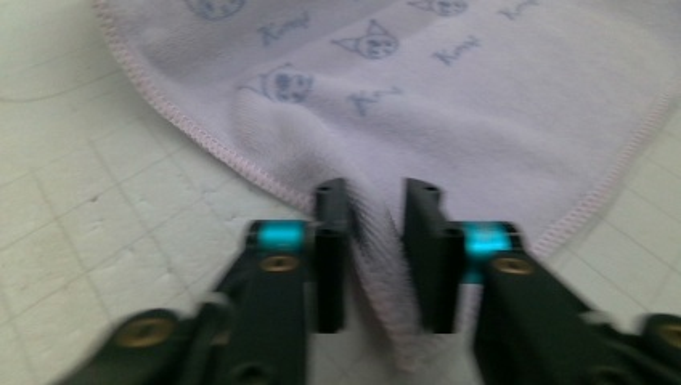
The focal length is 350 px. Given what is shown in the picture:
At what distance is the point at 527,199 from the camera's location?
107mm

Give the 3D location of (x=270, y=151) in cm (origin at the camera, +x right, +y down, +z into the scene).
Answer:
(-2.3, -1.3, 11.3)

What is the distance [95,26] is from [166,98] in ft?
0.270

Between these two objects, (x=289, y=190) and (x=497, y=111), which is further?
(x=497, y=111)

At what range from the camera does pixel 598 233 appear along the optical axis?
0.117 meters

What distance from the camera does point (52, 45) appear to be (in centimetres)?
15.7

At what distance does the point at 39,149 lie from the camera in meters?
0.126

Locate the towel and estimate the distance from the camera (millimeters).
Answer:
(402, 105), 129 millimeters

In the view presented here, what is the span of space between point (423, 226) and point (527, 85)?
10.6cm

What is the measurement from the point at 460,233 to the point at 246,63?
0.114m

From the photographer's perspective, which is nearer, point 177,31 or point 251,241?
point 251,241

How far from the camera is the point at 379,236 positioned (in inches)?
3.68

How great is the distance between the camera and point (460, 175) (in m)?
0.114

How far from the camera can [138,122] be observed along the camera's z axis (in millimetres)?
134

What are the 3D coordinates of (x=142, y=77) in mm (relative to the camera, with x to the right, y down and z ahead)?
(-72, -41, 125)

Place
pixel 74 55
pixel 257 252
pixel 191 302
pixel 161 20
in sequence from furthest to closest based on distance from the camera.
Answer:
pixel 74 55 > pixel 161 20 > pixel 191 302 > pixel 257 252

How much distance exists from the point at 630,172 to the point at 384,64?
10.5 centimetres

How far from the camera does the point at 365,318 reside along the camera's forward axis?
0.087 metres
